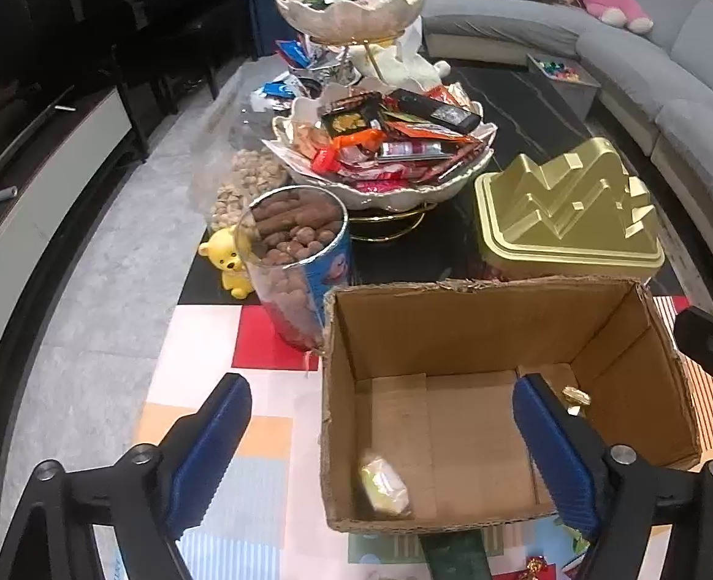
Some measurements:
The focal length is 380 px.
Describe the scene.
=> A cardboard box with a couple of small wrapped items inside sits on a table in what looks like a living room. Behind it are a tiered dish full of packaged snacks, a clear tub of brown round things, a yellow bear figure and a gold-coloured box. A grey sofa is in the background, and dark gripper jaws with blue pads are in the foreground.
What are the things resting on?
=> They are on a dark table partly covered by a colourful patchwork-patterned cloth.
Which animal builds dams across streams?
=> Beavers build dams across streams using branches and mud.
what is distance of the small pale yellow-white snack pack at (385, 485) to the camera
=> approx. 10.1in
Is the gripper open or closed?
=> The grippers look open.
